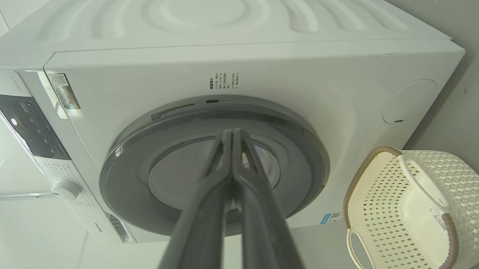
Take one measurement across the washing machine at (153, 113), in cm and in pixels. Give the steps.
Actual size ≈ 76.9 cm
Edge pixels: (2, 117), (429, 107)
Size in pixels = sqrt((429 - 2)^2 + (117 - 107)^2) = 427 px
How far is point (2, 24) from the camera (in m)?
0.855
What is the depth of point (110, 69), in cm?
35.9
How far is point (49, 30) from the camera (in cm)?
43.7
